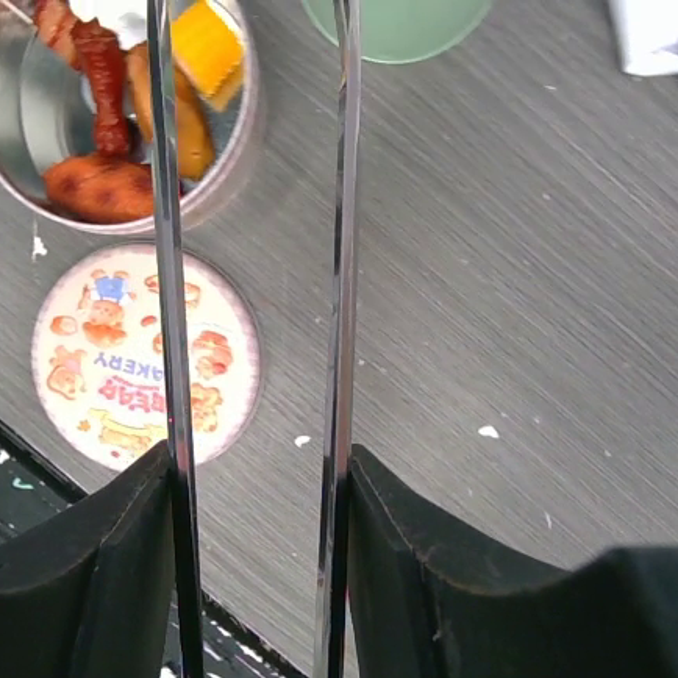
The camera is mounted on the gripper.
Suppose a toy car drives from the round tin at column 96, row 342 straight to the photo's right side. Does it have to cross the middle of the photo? yes
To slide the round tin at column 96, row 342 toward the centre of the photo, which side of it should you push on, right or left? left
